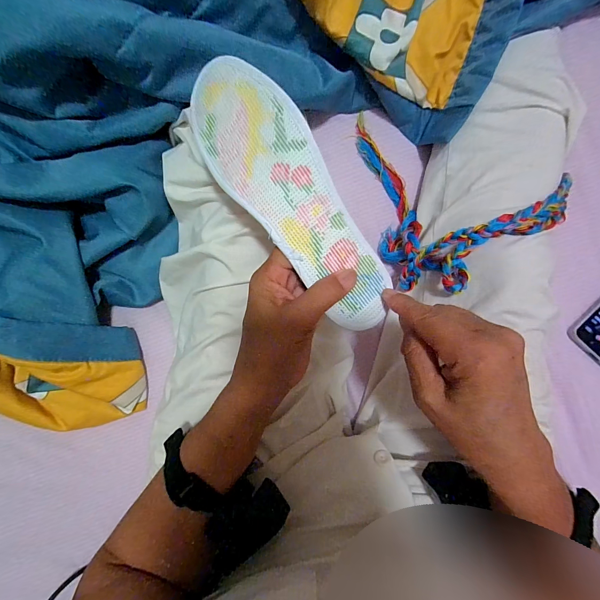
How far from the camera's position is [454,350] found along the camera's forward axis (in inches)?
6.88

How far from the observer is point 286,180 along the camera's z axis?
0.714 feet

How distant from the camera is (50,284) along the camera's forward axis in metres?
0.294

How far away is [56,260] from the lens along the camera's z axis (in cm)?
29.0

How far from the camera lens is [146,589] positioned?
0.228 meters

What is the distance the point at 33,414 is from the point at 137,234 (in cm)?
22.2

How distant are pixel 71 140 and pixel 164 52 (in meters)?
0.131

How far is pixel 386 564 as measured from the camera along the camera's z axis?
0.818 ft

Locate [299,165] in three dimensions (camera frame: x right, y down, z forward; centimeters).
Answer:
(0.0, -9.6, 21.5)

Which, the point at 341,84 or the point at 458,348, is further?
the point at 341,84

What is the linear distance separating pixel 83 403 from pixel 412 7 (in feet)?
1.770

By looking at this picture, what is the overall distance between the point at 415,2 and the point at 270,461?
469mm

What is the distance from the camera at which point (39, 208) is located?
0.276 meters

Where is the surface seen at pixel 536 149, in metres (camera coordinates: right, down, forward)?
(0.229, -0.146, 0.292)

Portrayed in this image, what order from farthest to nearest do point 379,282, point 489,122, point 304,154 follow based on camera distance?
point 489,122 > point 379,282 > point 304,154

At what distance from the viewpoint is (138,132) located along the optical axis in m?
0.297

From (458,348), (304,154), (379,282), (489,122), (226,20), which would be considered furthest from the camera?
(489,122)

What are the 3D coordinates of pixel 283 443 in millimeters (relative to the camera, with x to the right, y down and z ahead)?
(-16, 142, 301)

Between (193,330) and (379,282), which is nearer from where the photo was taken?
(379,282)

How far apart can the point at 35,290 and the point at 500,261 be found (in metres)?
0.438

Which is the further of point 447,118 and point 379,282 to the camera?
point 447,118

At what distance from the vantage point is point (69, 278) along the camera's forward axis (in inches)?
11.75

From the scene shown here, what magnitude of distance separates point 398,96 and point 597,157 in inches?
9.46
